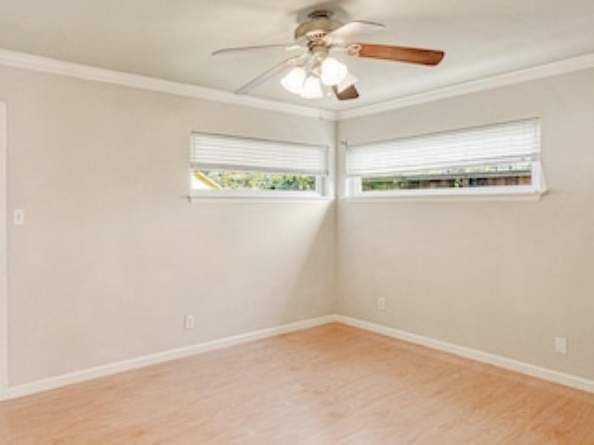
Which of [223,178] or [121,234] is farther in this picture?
[223,178]

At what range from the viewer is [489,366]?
13.5 feet

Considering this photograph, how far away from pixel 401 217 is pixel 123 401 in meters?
3.02

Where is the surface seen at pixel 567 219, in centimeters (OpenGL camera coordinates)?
(192, 3, -373)

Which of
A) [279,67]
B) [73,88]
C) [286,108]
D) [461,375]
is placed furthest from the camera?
[286,108]

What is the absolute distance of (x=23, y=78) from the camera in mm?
2904

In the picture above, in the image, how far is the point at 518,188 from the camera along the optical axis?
157 inches

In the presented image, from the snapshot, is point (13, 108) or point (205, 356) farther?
point (205, 356)

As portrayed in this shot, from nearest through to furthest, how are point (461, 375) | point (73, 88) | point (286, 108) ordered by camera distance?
point (73, 88) < point (461, 375) < point (286, 108)

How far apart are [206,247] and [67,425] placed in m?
1.85

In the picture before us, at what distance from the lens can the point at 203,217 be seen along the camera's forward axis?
403cm

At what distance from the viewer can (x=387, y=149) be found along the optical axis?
15.9 ft

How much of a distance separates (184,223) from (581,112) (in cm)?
311

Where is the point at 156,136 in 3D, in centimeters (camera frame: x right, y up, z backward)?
(-120, 73, -366)

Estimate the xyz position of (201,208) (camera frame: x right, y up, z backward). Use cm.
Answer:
(-89, 13, -402)

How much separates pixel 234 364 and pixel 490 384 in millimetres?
1928

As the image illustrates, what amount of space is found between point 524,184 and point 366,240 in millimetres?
1541

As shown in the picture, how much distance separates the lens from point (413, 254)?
460cm

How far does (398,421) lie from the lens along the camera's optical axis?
302cm

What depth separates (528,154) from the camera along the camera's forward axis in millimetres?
3904

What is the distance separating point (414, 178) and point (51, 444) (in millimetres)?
3742

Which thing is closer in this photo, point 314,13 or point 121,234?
point 314,13

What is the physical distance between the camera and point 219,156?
4155 millimetres
